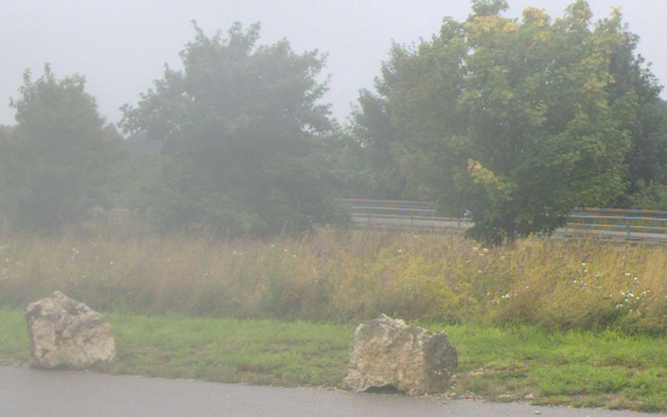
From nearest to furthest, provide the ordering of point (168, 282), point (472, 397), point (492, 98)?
point (472, 397)
point (168, 282)
point (492, 98)

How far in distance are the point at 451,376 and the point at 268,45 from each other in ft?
193

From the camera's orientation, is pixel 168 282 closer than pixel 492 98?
Yes

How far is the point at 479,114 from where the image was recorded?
5684cm

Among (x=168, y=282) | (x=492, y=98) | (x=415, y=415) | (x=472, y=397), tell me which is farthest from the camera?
(x=492, y=98)

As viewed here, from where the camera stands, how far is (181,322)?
25.3 m

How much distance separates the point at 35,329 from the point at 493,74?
1197 inches

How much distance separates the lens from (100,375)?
22.3 metres

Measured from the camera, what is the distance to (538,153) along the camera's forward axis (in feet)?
184

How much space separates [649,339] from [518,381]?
2.06 m

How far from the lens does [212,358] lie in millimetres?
22695

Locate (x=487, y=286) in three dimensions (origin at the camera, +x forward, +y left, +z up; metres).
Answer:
(27.93, -1.73, -0.87)

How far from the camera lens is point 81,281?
27.9 m

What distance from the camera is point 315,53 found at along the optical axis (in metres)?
76.8

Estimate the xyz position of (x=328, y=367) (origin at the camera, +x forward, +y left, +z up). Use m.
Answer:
(21.35, 0.05, -1.36)

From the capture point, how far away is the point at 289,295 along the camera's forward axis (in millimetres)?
25408

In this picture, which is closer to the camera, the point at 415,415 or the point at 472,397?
the point at 415,415

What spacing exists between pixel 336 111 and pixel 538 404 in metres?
58.1

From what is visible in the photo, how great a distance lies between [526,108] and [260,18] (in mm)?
24165

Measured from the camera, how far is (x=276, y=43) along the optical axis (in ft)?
255

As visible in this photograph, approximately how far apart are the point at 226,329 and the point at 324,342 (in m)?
1.98

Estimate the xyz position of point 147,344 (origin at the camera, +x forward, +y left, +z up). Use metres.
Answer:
(24.11, 1.81, -1.31)
